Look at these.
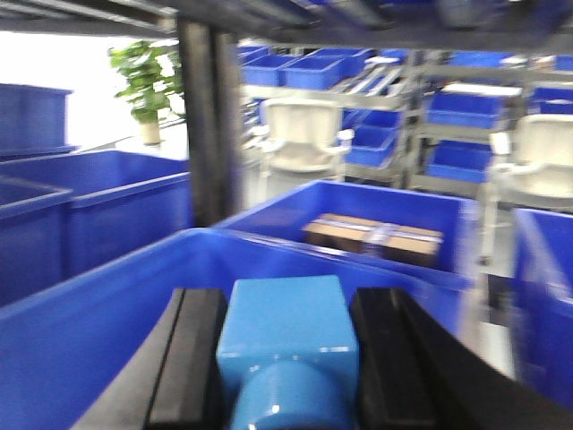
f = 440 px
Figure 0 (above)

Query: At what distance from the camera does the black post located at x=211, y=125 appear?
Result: 81.6 cm.
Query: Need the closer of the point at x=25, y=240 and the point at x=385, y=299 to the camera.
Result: The point at x=385, y=299.
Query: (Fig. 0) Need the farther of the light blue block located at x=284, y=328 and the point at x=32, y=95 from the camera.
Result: The point at x=32, y=95.
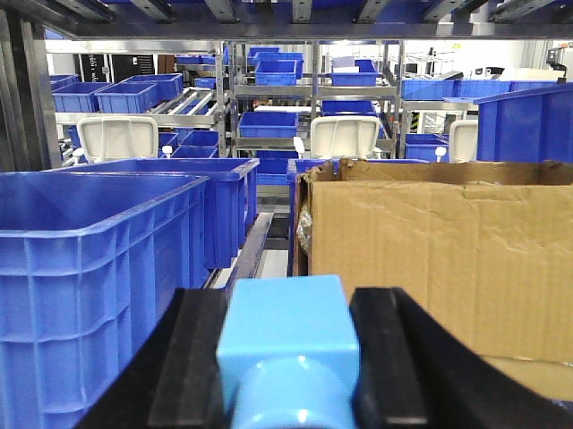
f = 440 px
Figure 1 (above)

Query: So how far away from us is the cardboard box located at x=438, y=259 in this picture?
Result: 39.0 cm.
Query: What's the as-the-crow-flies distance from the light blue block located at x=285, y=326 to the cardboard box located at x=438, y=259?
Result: 32.6 cm.
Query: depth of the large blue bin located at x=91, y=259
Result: 31.5 cm.
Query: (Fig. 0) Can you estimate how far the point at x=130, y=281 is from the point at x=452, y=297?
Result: 35.6 cm.
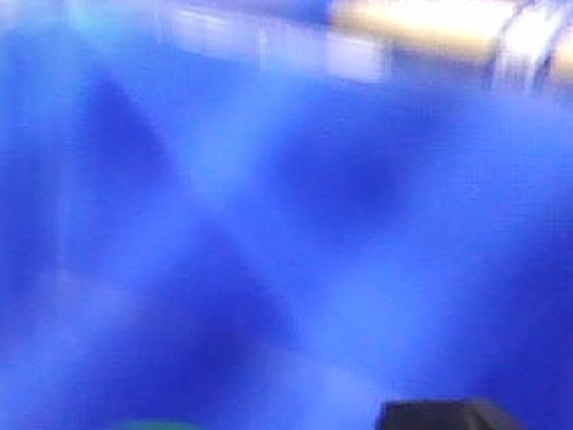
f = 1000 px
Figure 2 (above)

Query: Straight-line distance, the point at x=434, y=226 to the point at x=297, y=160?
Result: 6.6 cm.
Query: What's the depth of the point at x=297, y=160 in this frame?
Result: 44.3 cm.
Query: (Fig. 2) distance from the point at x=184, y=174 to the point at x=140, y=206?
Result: 2.7 cm.
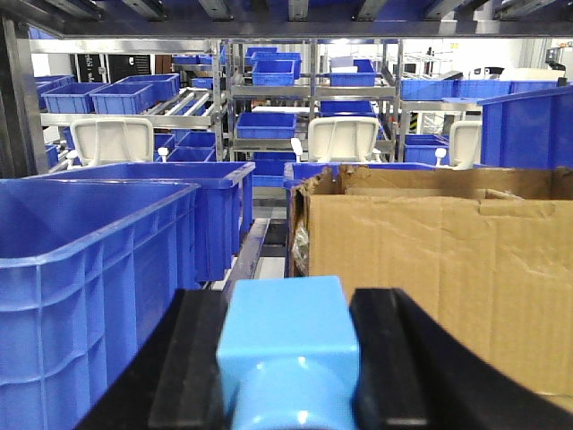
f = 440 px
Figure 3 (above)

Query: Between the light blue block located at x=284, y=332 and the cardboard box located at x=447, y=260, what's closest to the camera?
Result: The light blue block.
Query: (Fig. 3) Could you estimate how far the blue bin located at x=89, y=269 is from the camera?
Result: 31.4 cm.
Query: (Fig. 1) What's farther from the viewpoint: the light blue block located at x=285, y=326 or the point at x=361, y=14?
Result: The point at x=361, y=14.
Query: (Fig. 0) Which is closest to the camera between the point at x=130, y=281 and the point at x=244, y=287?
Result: The point at x=244, y=287.
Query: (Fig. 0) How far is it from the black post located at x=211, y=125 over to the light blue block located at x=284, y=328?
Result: 75.1 cm.
